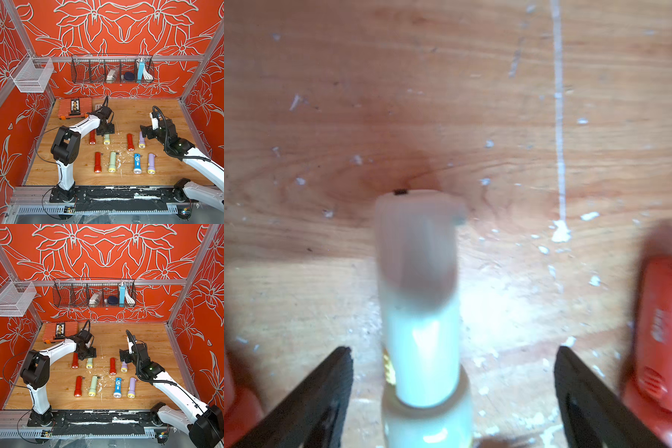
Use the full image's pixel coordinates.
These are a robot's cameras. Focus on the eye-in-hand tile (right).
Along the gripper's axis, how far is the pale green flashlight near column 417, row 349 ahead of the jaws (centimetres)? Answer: 0.8 centimetres
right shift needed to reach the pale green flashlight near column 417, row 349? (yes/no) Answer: no
